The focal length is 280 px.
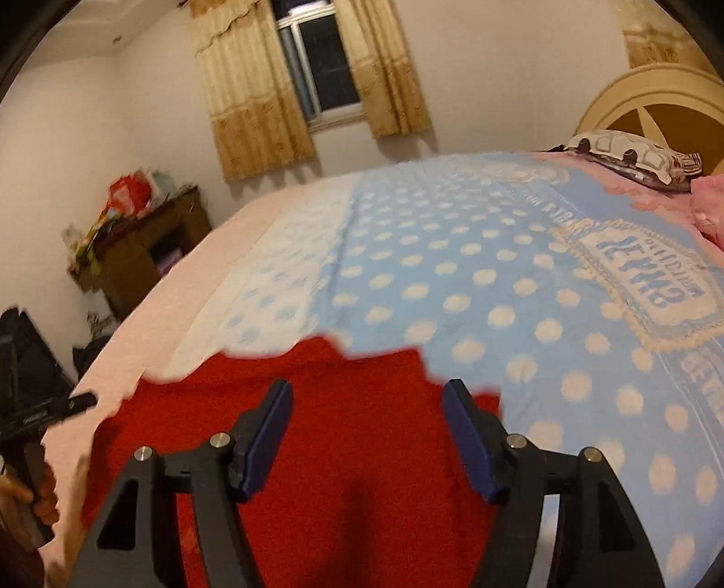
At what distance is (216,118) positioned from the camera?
167.7 cm

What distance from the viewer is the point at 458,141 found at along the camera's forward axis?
1771 mm

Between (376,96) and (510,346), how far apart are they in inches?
75.14

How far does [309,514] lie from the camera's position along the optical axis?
0.139 m

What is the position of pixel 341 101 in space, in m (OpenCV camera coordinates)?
(-0.160, -1.439, 1.764)

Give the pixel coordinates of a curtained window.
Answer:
(318, 72)

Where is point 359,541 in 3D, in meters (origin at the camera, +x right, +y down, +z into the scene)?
(-0.002, 0.142, 0.117)

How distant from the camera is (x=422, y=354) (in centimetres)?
25.7

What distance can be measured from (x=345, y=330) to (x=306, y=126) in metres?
1.945

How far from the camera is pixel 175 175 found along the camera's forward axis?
1950mm

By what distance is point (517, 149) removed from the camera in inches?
67.01

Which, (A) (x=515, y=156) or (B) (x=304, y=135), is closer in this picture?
(A) (x=515, y=156)

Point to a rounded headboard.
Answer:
(663,99)

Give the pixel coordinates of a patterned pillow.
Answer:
[631, 154]

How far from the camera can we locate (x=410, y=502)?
0.440 ft

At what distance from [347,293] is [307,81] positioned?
2.081 metres

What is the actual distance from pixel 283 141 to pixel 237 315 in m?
1.848

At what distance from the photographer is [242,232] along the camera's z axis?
789mm

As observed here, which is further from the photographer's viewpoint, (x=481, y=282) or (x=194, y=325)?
(x=194, y=325)

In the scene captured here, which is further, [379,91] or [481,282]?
[379,91]
